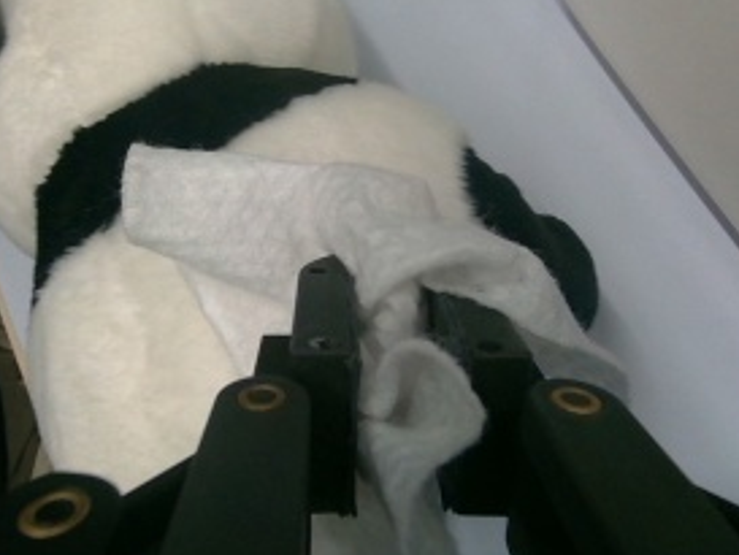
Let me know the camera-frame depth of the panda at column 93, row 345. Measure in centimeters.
roughly 12.7 cm

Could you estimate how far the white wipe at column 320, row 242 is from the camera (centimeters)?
roughly 11.0 cm

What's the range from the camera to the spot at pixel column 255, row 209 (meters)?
roughly 0.110 m

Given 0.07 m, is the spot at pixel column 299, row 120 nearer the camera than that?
no

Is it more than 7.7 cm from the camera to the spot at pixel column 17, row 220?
yes

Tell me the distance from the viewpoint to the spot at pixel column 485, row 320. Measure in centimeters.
roughly 8.8 cm

